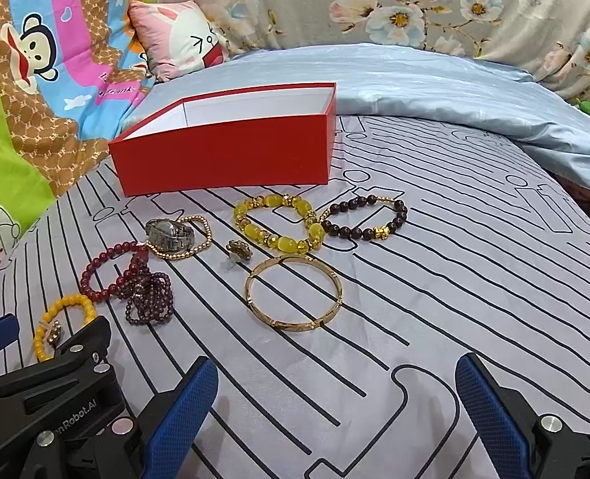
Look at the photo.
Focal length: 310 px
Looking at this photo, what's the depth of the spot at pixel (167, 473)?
About 6 cm.
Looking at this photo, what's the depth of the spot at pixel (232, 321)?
About 17 cm.
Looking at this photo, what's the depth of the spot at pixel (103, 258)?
About 23 cm.
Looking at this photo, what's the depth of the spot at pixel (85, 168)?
About 45 cm.
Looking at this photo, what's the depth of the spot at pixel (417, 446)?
About 10 cm.
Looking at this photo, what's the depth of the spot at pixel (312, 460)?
About 11 cm.
